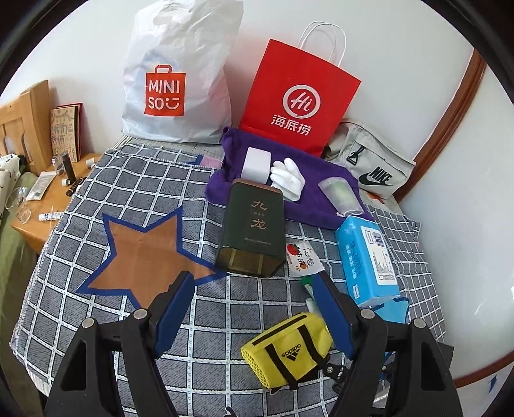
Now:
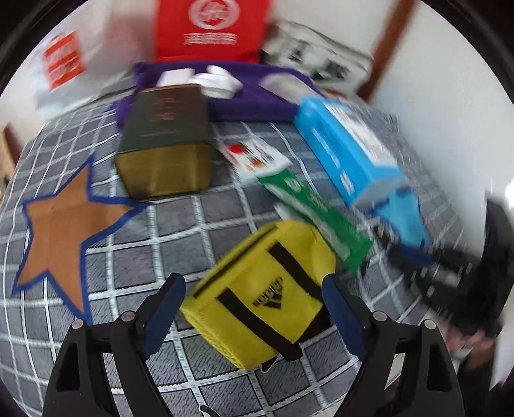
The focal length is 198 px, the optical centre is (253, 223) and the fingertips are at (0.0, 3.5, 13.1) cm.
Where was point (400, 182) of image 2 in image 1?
[395, 296]
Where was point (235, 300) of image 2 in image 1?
[273, 350]
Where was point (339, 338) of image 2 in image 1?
[319, 387]
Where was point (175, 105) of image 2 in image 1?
[265, 213]
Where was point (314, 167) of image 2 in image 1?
[338, 274]
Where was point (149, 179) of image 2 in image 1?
[230, 256]
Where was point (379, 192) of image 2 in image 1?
[376, 302]
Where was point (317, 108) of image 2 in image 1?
[355, 229]
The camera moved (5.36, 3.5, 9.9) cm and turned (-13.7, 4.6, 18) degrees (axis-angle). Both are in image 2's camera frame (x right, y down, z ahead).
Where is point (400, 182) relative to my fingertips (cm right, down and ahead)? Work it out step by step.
Match in image 1: (395, 296)
Lens distortion: too large to triangulate
Estimated depth ≈ 19.1 cm
Right of the camera ≈ 18.2 cm
Down from the camera ≈ -5.1 cm
Offset = (right, down, depth) − fingertips = (18.2, -5.1, 19.1) − (0.0, 3.5, 13.1) = (18.2, -8.6, 6.0) cm
Between the fingers? no
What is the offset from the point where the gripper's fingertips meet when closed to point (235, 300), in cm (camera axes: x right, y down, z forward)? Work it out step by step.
Match in image 1: (273, 350)
Lens distortion: too large to triangulate
Estimated depth ≈ 11.8 cm
Right of the camera ≈ -1.1 cm
Down from the camera ≈ 4.9 cm
Offset = (right, down, depth) − fingertips = (-1.1, 4.9, 11.8) − (0.0, 3.5, 13.1) = (-1.1, 1.4, -1.3) cm
Between the fingers? maybe
